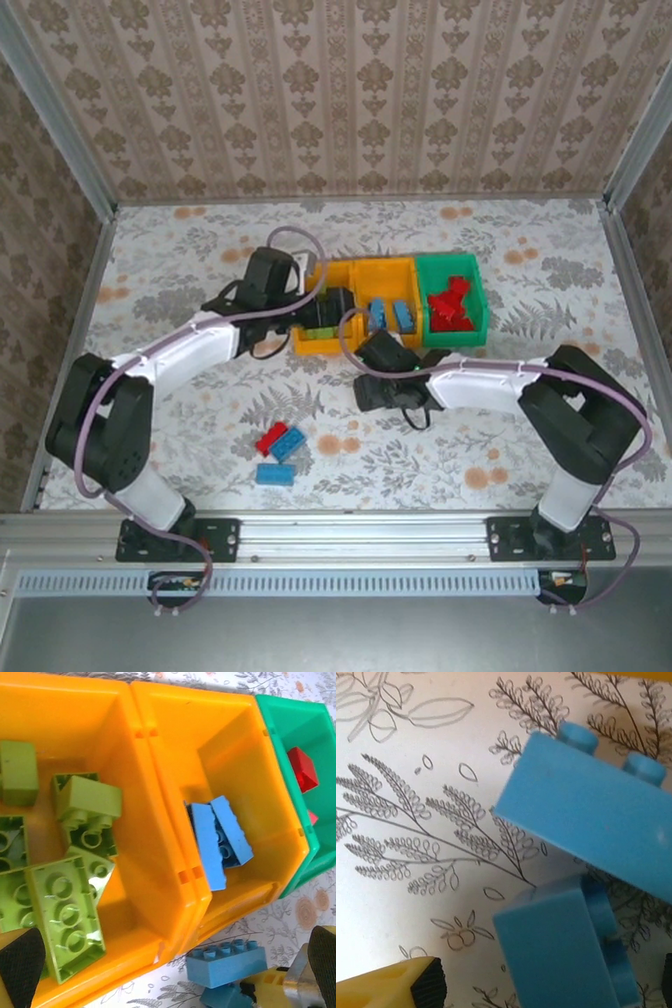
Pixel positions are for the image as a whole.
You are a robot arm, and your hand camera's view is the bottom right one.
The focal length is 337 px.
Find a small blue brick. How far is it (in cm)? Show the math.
Location: (565, 980)
Edges: (514, 986), (625, 950)
Apparent size = √((625 - 514)² + (986 - 950)²) = 117 px
Actual size ≈ 2.5 cm
Distance = focal length · actual size / apparent size = 337 · 2.5 / 117 = 7.2 cm
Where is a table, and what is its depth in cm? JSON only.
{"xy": [376, 808], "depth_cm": 10.4}
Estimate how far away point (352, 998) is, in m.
0.07
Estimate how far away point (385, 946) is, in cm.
10.3
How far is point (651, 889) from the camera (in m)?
0.06
